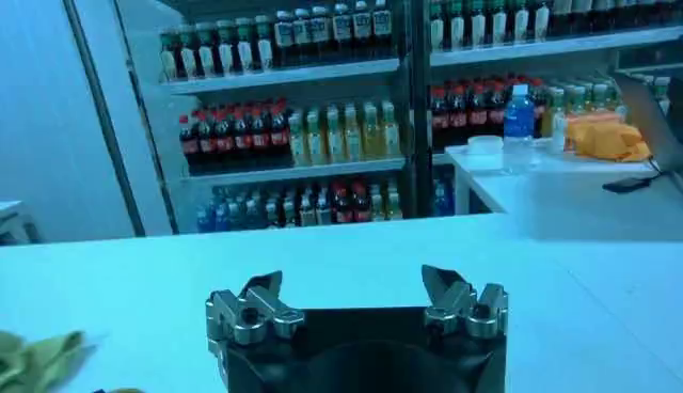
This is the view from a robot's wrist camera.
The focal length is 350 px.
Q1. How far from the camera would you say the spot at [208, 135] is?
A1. 4.4 ft

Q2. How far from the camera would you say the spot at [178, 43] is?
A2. 4.2 ft

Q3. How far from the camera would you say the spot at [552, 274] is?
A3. 1.5 ft

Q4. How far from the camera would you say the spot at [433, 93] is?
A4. 4.3 ft

